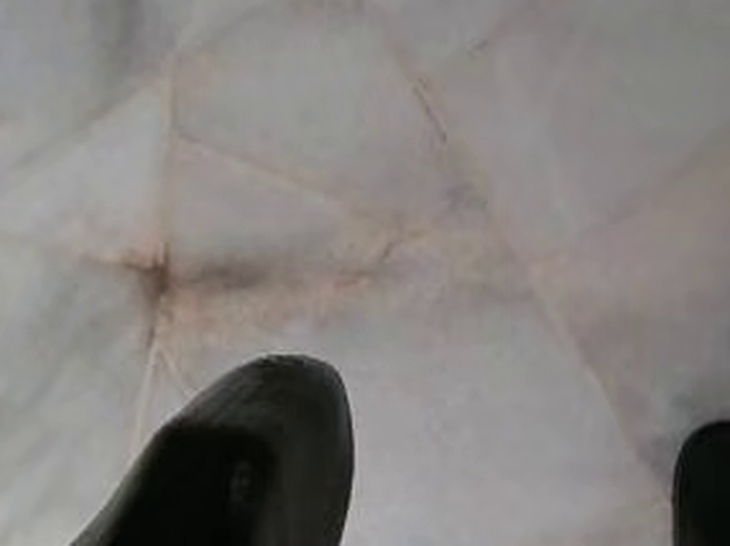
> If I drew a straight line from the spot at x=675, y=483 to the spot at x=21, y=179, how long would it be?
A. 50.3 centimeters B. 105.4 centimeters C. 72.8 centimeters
A
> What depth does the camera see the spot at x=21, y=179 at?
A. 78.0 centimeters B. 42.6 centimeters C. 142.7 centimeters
A
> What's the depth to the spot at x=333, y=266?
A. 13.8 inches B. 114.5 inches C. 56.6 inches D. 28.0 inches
D
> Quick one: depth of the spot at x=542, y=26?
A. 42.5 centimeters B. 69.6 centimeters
B
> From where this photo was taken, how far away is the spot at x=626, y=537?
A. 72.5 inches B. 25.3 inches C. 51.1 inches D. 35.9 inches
B
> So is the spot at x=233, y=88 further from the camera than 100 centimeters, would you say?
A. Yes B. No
B
